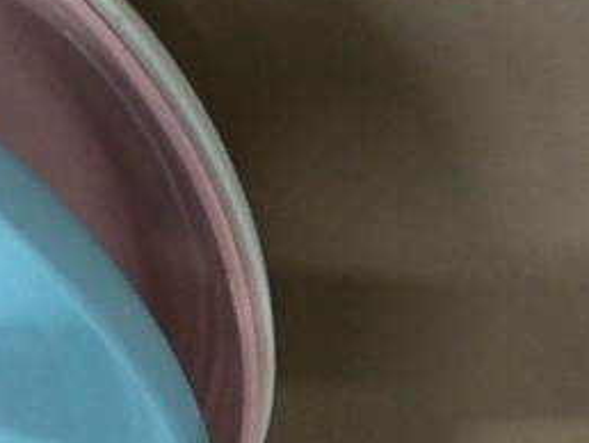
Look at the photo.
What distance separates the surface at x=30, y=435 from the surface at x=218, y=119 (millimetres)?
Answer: 74 mm
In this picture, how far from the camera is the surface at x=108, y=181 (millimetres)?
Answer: 176 mm
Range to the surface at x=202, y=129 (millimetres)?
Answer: 157 mm
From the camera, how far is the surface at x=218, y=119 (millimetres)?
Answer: 179 mm
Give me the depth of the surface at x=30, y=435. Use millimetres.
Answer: 179 mm
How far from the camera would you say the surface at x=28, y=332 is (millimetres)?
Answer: 158 mm
